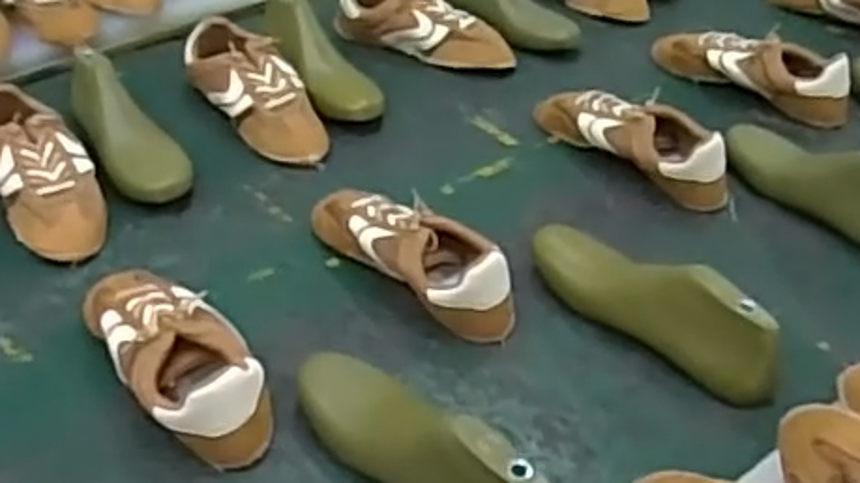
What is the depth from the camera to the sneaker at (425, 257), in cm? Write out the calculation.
Edges: (321, 199), (513, 331)
True size across the view ≈ 20.6 cm
Size in the image = √((513 - 321)² + (331 - 199)²) = 233 px
Focal length ≈ 1050 px
Depth = focal length · true size / size in the image = 1050 · 20.6 / 233 = 92.8 cm
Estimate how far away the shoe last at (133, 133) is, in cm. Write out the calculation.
Edges: (72, 54), (187, 195)
True size across the view ≈ 18.5 cm
Size in the image = √((187 - 72)² + (195 - 54)²) = 182 px
Depth = focal length · true size / size in the image = 1050 · 18.5 / 182 = 106.7 cm
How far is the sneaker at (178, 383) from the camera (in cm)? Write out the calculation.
Edges: (115, 273), (260, 459)
True size across the view ≈ 18.5 cm
Size in the image = √((260 - 115)² + (459 - 273)²) = 236 px
Depth = focal length · true size / size in the image = 1050 · 18.5 / 236 = 82.3 cm
